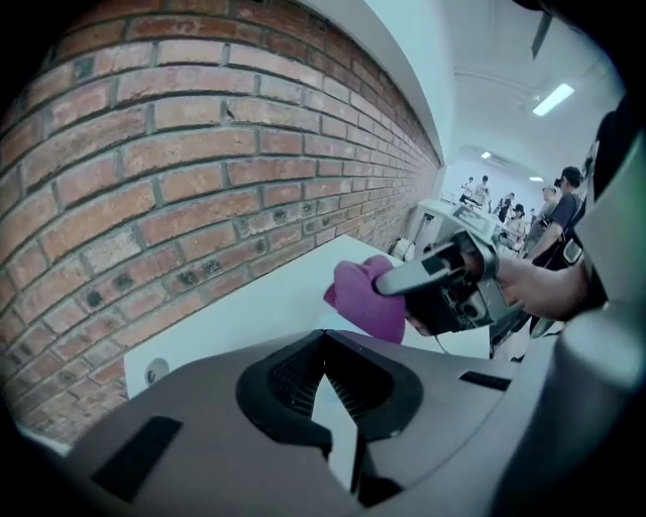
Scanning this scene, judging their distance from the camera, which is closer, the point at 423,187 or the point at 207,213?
the point at 207,213

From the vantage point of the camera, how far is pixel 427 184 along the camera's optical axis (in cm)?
194.9

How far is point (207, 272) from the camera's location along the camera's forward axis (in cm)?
28.3

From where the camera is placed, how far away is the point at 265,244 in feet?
1.24

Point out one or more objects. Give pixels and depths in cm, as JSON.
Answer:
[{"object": "brick wall", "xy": [201, 173], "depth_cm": 20.1}]

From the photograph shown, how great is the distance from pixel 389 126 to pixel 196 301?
3.233 ft

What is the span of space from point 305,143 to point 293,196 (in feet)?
0.45

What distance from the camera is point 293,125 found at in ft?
0.91

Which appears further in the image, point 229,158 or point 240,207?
point 240,207

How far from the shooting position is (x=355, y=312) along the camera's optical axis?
15.0 cm

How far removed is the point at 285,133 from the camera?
0.908ft

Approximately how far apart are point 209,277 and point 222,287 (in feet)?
0.15

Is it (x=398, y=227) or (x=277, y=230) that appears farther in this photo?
(x=398, y=227)

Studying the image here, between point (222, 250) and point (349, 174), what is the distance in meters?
0.48

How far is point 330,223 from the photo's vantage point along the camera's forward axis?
551 millimetres

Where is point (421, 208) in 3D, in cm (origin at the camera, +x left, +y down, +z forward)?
(-116.3, -56.9, 154.6)

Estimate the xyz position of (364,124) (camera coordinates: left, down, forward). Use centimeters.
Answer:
(-15.9, -48.5, 44.2)

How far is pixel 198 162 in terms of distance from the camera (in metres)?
0.19
